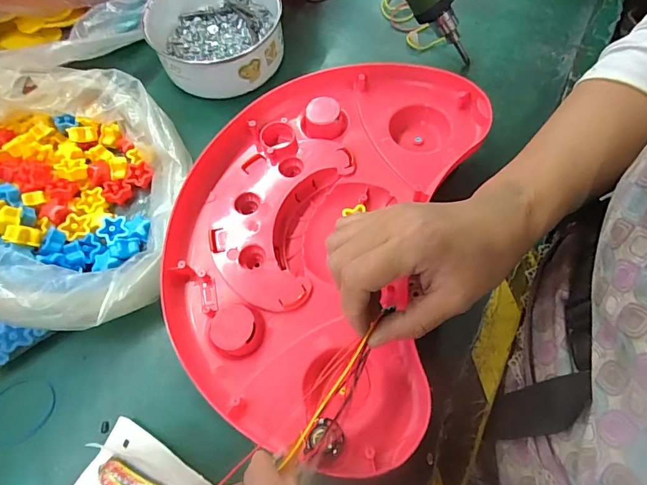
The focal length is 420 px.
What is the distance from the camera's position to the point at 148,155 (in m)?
0.414

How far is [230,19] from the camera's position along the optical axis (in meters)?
0.489

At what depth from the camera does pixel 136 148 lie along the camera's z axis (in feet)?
1.371

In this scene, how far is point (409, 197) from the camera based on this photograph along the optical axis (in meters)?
0.363

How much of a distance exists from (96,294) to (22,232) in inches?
3.22

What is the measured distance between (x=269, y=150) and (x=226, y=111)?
11.8cm

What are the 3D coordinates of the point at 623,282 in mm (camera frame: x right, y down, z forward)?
(148, 20, 205)

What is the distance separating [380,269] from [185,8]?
1.354ft

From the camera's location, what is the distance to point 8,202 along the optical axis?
36.8 cm

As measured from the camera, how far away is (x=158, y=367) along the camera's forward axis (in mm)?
345

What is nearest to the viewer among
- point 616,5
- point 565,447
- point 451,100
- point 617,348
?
point 617,348

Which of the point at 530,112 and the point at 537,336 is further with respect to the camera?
the point at 530,112

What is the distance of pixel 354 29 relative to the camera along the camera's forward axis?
50.2 centimetres

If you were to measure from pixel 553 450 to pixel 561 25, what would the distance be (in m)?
0.452

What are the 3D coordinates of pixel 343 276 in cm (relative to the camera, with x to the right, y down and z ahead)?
(1.2, 2.0, 24.7)

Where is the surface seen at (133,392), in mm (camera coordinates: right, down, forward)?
(-150, 118, 337)

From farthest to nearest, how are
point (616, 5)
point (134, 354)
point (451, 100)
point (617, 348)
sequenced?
point (616, 5) > point (451, 100) > point (134, 354) > point (617, 348)

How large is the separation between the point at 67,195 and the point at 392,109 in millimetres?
313

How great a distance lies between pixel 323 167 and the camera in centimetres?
37.7

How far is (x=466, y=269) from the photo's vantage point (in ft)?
0.803

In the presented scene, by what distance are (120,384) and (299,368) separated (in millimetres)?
149

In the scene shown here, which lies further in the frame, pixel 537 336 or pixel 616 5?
pixel 616 5
